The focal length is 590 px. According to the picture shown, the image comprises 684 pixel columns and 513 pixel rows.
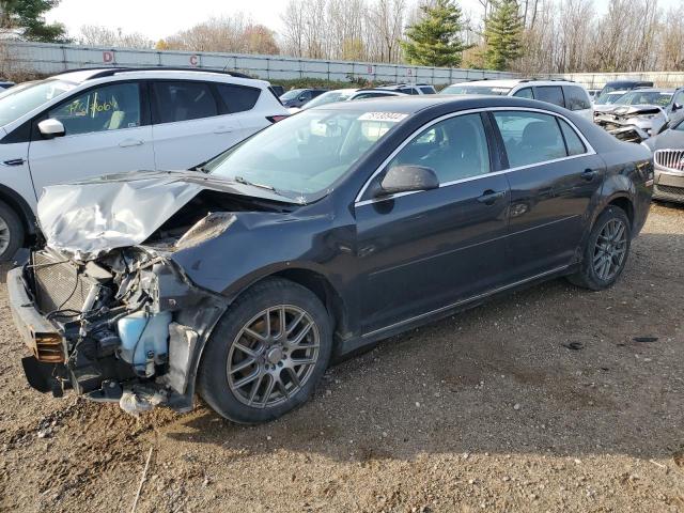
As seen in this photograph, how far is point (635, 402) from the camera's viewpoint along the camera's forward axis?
3.51m

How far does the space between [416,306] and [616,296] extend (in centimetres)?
240

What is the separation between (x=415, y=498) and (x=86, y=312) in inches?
70.7

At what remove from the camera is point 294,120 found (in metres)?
4.56

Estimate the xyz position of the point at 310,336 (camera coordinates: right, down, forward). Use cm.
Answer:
(-18, 45, 335)

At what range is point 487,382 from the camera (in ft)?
12.3

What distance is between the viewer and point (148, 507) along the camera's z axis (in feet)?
8.68

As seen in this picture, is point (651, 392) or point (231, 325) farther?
point (651, 392)

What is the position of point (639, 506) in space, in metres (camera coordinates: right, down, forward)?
(1.34, 1.13, 2.67)

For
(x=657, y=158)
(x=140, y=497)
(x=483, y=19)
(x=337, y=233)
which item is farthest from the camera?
(x=483, y=19)

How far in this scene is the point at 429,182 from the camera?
345 cm

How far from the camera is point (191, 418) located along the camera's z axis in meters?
3.33

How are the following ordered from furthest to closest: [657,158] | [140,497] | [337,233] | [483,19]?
[483,19] > [657,158] > [337,233] > [140,497]

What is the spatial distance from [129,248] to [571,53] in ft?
245

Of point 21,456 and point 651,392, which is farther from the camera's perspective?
point 651,392

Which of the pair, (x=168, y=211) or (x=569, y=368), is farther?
(x=569, y=368)

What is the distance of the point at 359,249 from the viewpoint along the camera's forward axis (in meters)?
3.44

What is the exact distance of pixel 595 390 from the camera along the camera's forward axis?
3.65 metres

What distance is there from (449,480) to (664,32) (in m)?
75.0

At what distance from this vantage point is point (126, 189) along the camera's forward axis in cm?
344

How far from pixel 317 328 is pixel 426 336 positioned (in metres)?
1.30

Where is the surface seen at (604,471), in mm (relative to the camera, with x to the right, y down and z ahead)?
(1283, 1053, 2891)

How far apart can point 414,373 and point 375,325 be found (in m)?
0.47
